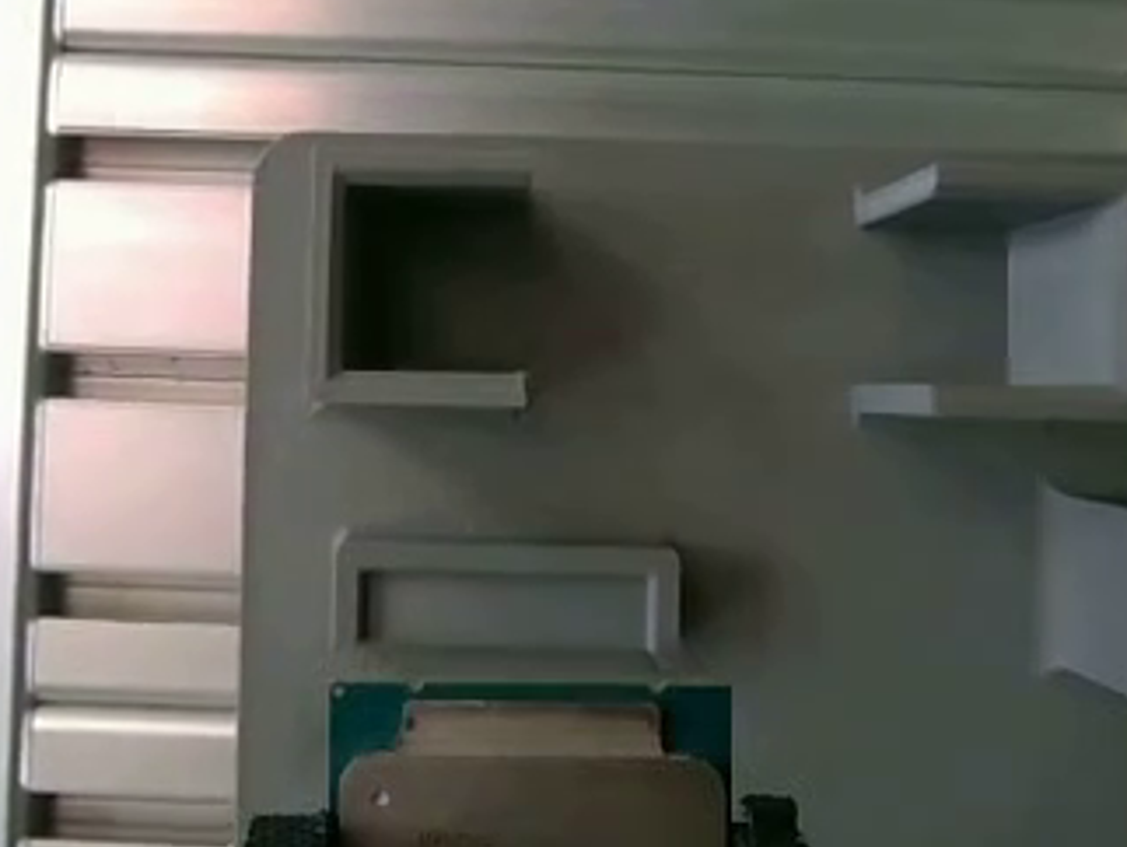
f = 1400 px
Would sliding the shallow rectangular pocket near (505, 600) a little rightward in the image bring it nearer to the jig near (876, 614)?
yes
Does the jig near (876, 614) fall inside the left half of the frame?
no
